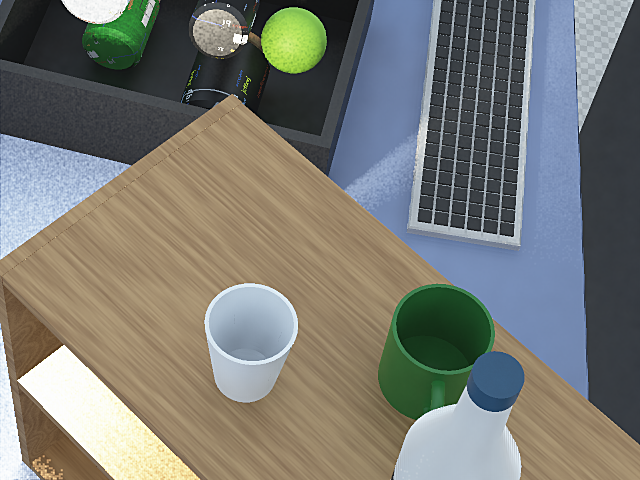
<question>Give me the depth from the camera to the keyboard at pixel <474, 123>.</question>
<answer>Approximately 178cm.</answer>
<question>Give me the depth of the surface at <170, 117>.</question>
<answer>Approximately 162cm.</answer>
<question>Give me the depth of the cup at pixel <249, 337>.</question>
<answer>Approximately 116cm.</answer>
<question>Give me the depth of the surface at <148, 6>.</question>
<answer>Approximately 176cm.</answer>
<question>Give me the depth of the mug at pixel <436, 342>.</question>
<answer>Approximately 119cm.</answer>
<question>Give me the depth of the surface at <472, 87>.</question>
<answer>Approximately 181cm.</answer>
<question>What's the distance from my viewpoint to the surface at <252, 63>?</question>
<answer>Approximately 171cm.</answer>
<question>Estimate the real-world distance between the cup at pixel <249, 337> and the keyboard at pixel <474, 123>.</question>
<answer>Approximately 70cm.</answer>
